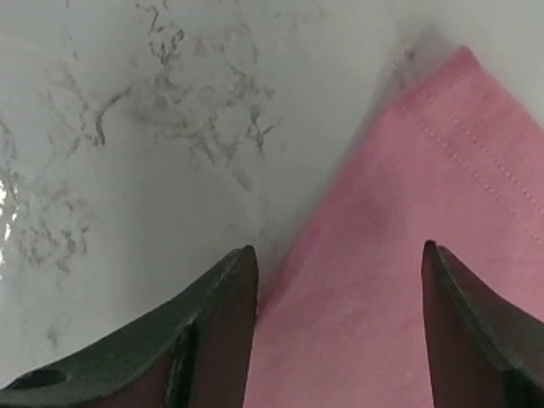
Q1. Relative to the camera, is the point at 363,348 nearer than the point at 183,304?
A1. No

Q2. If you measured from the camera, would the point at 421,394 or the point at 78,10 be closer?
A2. The point at 78,10

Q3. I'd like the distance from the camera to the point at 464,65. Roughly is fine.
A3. 16 cm

